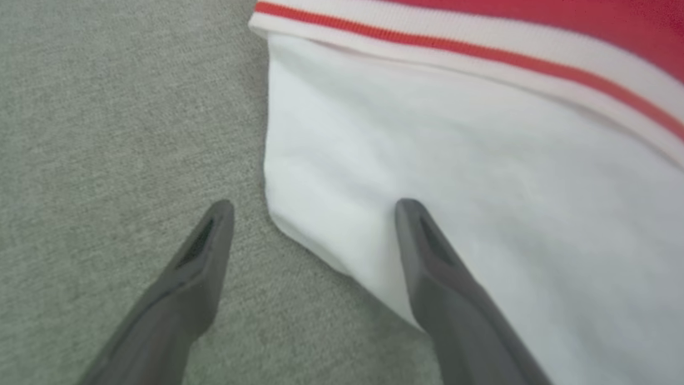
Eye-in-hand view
**The surface at (228, 7) vs the surface at (71, 249), which is nearer the lens?**
the surface at (71, 249)

**Report the point-to-point distance between the surface at (75, 308) and the surface at (71, 249).**
roughly 1.7 centimeters

**Which of the two, the surface at (12, 302) or the surface at (182, 15), is further from the camera?**
the surface at (182, 15)

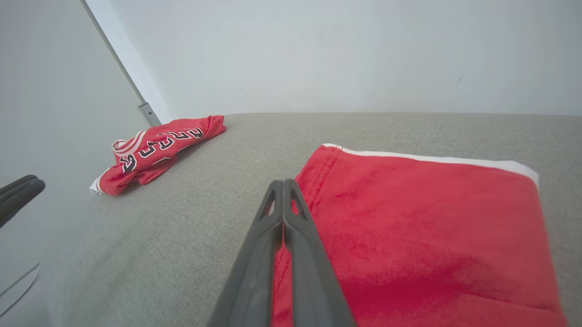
**The surface at (287, 137) vs the surface at (172, 236), which is nearer the lens?**
the surface at (172, 236)

**Report the point-to-point distance between the surface at (426, 250) and the surface at (287, 137).**
roughly 26.3 centimeters

**Which of the two, the surface at (275, 32) or the surface at (467, 304), is further from the camera?**
the surface at (275, 32)

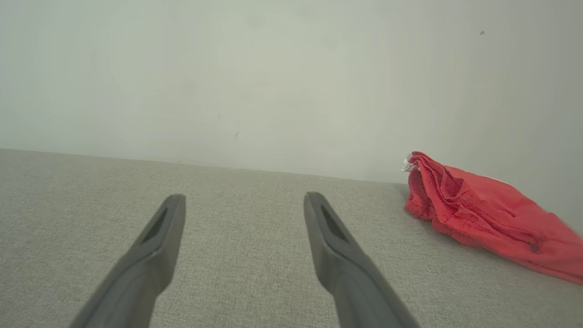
**The surface at (446, 5) vs the surface at (212, 176), which is nearer the lens?**
the surface at (212, 176)

**Report the point-to-point distance between the surface at (283, 58) and the surface at (212, 176).**
roughly 24.3 centimeters

**Which of the two, the surface at (283, 58) or the surface at (409, 169), is further from the camera?**
the surface at (283, 58)

